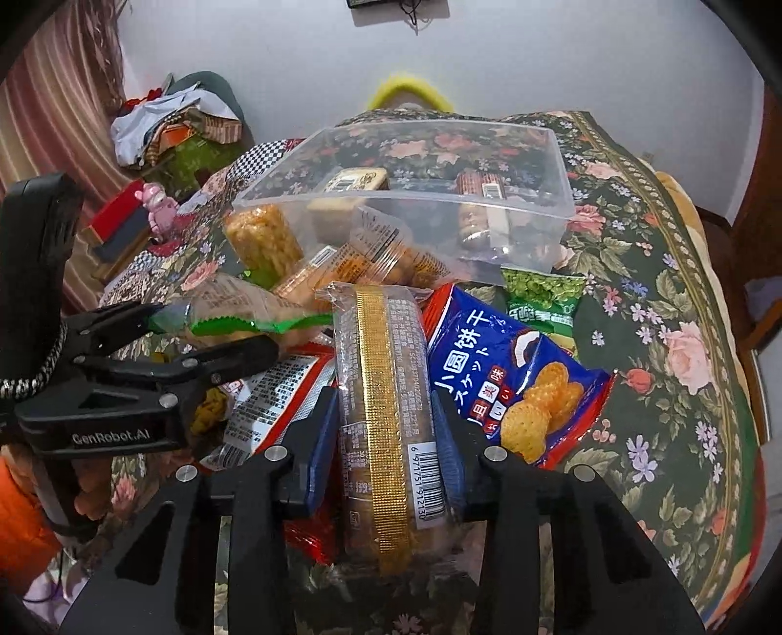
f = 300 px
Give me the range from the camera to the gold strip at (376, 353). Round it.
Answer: 11 cm
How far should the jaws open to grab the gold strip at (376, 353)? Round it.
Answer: 1 cm
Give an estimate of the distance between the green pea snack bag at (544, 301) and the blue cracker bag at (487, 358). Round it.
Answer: 6 cm
